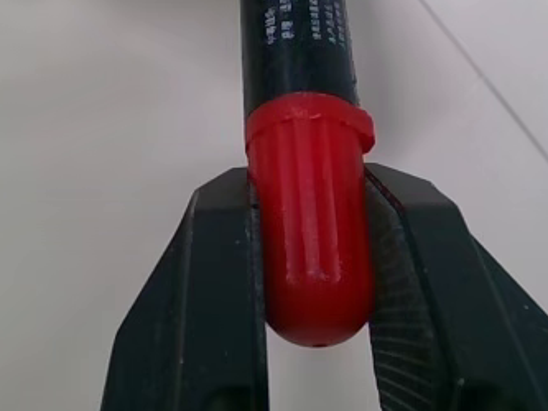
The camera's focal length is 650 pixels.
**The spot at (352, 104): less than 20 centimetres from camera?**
yes

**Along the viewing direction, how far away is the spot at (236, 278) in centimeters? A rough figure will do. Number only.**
7

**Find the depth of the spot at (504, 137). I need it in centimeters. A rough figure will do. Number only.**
28

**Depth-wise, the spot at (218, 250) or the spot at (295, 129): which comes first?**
spot at (218, 250)

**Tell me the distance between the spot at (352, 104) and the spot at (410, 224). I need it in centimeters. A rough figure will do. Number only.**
3

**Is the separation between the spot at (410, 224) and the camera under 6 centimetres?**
no

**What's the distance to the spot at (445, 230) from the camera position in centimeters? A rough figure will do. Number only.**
7

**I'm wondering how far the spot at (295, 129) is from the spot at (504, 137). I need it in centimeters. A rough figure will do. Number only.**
21

